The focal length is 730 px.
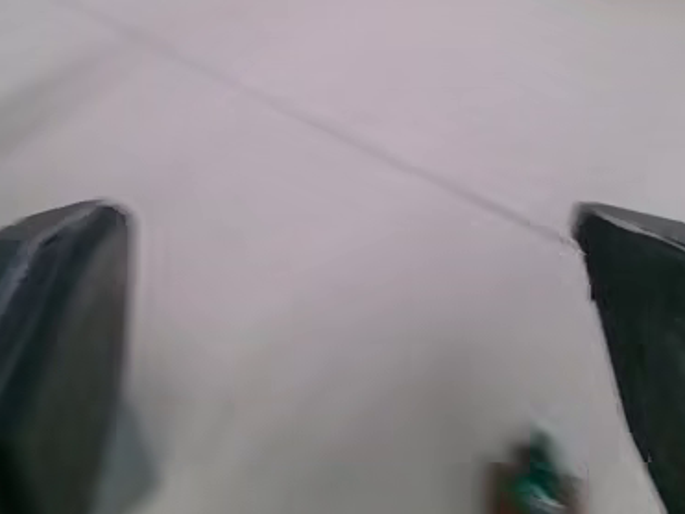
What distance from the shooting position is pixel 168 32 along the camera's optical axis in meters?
0.391

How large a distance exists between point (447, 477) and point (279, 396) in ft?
0.180

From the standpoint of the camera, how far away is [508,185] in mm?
288

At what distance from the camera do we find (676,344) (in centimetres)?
7.8

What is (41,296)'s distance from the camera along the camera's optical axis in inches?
2.60

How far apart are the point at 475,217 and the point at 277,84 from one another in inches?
5.07

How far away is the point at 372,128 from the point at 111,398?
0.248 metres

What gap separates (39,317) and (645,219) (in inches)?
2.78

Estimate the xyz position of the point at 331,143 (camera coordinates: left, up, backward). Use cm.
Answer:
(0.5, 5.0, -31.4)

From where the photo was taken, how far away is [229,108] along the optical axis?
1.101 ft

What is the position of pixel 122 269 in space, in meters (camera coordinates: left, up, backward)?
(0.029, -0.002, -0.094)

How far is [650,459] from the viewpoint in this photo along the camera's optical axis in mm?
84

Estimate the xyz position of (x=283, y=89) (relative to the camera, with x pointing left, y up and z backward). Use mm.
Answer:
(29, 81, -344)

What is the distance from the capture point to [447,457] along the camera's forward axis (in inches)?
8.14

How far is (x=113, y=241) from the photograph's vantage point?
0.280ft

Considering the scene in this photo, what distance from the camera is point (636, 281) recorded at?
8.7 centimetres
